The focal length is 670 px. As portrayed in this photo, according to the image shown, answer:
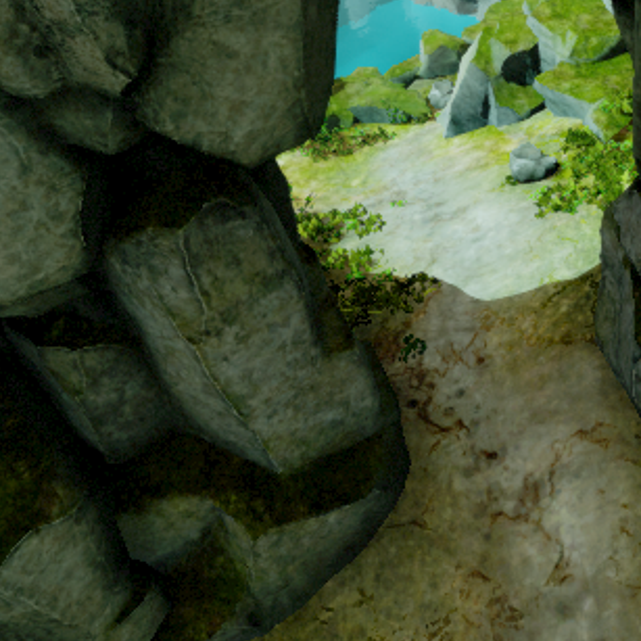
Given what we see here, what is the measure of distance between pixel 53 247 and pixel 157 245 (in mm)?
1263

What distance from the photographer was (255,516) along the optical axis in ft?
36.4

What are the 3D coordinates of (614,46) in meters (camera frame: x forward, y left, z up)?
(17.79, -8.57, 7.93)

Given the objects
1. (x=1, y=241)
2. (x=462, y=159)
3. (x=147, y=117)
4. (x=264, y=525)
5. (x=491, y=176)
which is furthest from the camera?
(x=462, y=159)

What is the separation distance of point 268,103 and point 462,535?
8223mm

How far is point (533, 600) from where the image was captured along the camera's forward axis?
36.2ft

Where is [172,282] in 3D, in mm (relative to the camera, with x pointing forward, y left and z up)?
(8907, 1909, 560)

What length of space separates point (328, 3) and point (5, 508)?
7639mm

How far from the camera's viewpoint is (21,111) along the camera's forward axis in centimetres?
669

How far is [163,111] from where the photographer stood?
22.4 feet

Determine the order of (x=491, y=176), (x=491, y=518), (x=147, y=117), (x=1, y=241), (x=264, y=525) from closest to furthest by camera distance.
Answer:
(x=147, y=117)
(x=1, y=241)
(x=264, y=525)
(x=491, y=518)
(x=491, y=176)

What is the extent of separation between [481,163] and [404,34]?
32387mm

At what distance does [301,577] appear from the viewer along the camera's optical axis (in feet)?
38.5

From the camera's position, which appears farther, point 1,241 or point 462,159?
point 462,159

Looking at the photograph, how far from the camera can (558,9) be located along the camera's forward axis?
19.1 meters

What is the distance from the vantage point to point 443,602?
11.6 metres

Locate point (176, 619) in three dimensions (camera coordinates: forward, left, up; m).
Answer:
(11.79, 2.22, -4.54)

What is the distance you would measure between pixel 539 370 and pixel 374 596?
4.66 metres

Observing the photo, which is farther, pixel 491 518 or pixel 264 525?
pixel 491 518

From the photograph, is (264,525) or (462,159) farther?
(462,159)

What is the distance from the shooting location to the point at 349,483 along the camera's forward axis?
1163cm

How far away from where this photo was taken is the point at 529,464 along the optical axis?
38.2 feet

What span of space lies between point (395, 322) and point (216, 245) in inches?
260
